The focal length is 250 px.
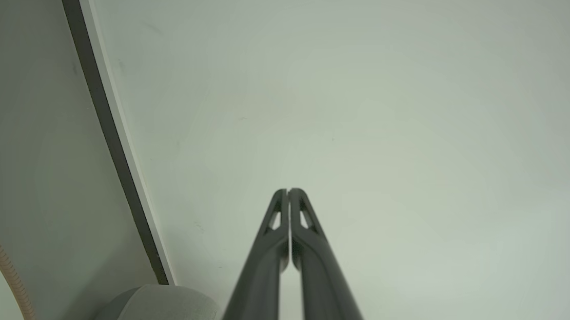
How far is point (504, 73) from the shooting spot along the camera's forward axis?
1.882ft

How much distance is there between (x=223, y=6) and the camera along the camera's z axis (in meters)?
0.543

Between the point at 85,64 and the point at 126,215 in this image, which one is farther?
the point at 126,215

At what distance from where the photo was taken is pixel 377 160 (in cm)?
68.4

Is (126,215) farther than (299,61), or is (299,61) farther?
(126,215)

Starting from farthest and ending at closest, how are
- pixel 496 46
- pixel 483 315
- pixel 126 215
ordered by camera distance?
pixel 483 315
pixel 126 215
pixel 496 46

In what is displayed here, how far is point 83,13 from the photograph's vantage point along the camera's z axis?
539 millimetres

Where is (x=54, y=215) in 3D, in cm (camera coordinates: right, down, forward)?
(-50.4, 12.1, 51.6)

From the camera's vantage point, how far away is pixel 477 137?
64.2 centimetres

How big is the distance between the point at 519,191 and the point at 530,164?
0.292 ft

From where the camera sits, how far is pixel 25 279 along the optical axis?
0.441 meters

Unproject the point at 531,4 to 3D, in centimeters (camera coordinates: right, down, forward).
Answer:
(51.8, -32.9, 51.2)

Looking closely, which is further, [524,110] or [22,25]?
[524,110]

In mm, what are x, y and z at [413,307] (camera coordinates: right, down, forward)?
(514, 592, 947)

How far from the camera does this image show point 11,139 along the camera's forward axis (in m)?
0.431

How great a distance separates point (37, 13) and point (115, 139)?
1.005 feet

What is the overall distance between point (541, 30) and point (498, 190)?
0.413 meters

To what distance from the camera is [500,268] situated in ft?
2.733

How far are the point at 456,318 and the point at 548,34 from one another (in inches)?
40.97

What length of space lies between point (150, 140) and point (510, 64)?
90.2 centimetres

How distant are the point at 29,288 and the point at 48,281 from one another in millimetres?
45

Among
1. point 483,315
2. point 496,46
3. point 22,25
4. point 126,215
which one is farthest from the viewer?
point 483,315

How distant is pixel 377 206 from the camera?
748mm
